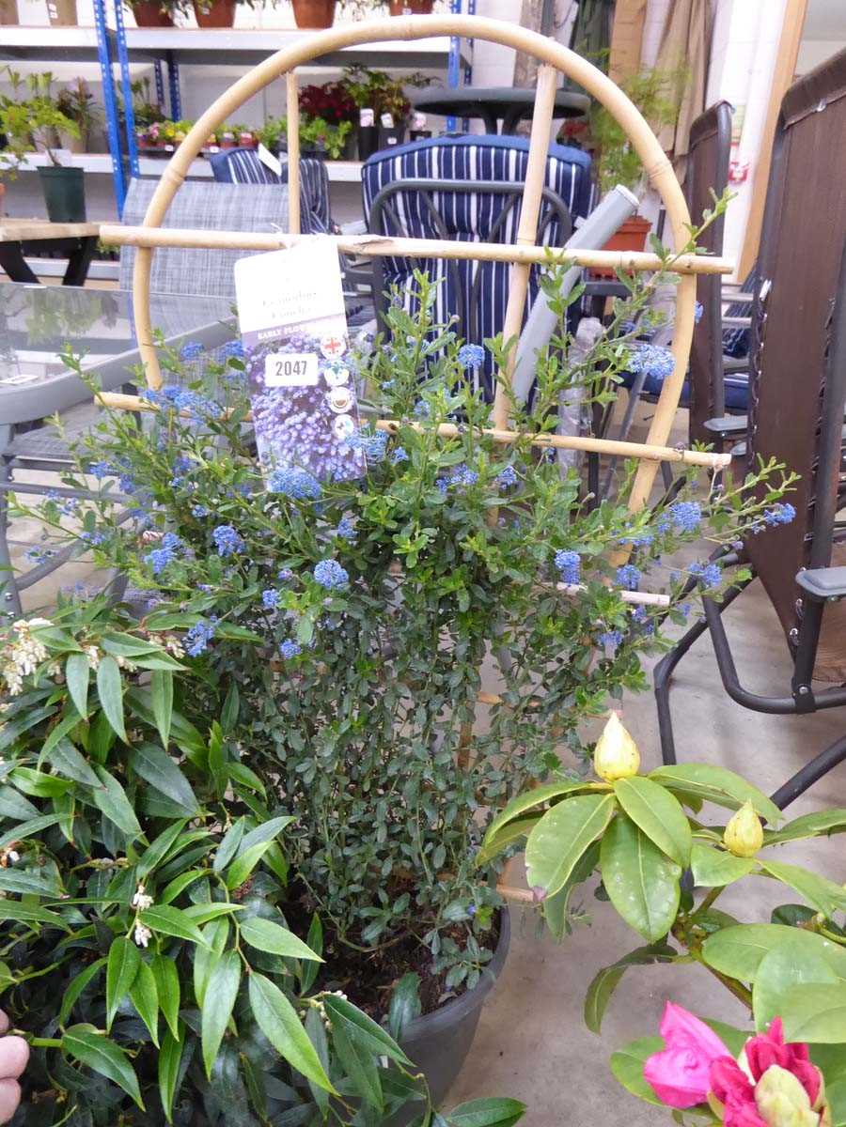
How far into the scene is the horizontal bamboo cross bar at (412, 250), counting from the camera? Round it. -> 77 cm
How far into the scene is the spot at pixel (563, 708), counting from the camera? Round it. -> 83 cm
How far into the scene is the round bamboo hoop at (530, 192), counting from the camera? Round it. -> 77 cm
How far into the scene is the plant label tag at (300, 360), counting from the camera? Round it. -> 77 cm
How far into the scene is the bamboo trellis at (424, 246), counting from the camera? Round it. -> 77 cm
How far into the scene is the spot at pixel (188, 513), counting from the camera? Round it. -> 82 cm
